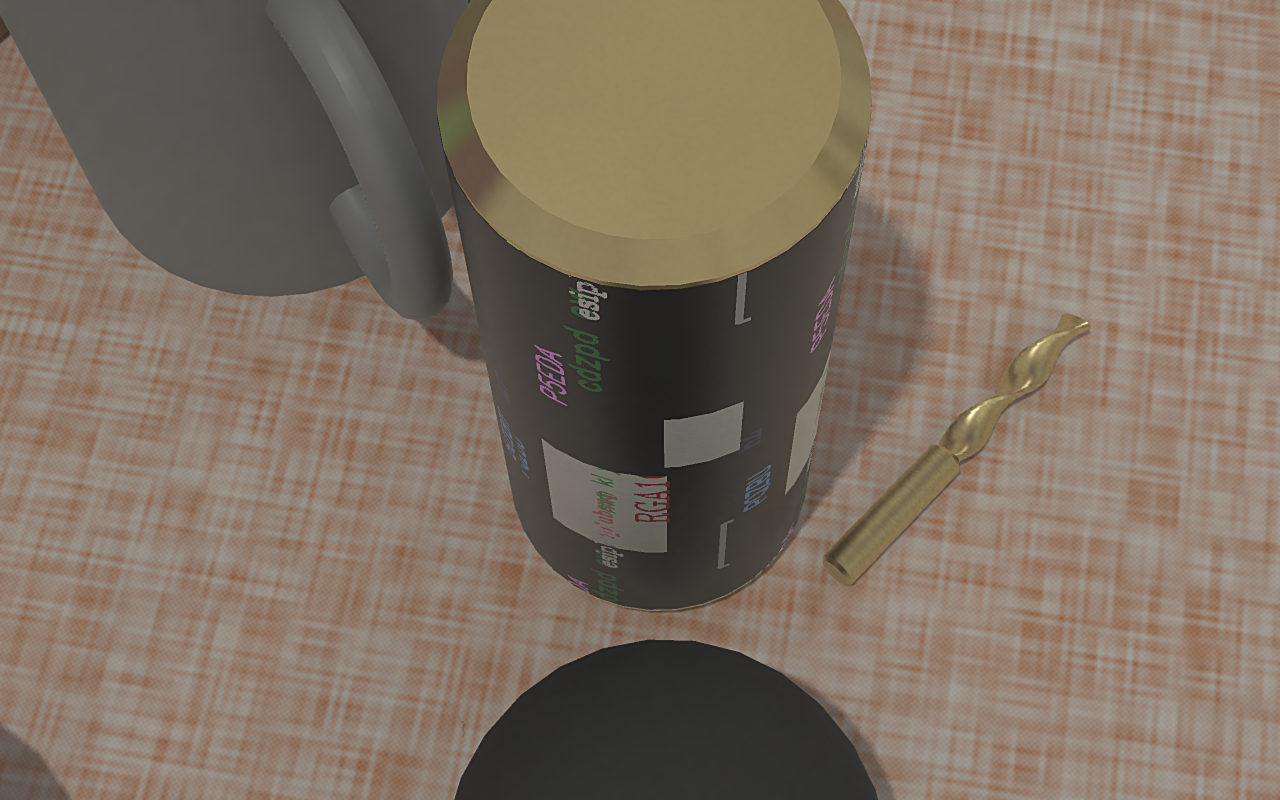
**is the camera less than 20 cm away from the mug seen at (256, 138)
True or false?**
false

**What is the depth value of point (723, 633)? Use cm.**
35.3 cm

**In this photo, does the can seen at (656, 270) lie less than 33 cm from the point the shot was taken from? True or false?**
true

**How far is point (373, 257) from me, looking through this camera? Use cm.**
34.9 cm

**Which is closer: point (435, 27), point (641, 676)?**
point (641, 676)

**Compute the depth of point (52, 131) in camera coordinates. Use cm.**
39.6 cm

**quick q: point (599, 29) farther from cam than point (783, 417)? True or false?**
false

